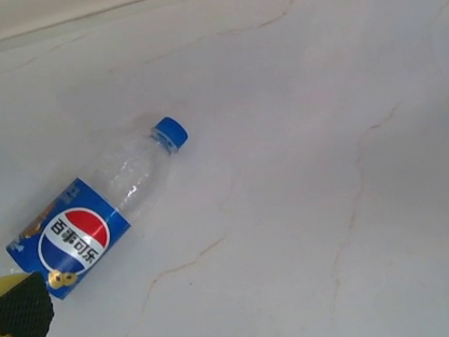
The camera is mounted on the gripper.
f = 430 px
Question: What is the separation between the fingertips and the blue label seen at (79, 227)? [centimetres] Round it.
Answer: Roughly 27 centimetres.

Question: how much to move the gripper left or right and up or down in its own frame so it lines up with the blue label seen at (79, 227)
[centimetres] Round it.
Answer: Left: 13 centimetres / down: 13 centimetres.

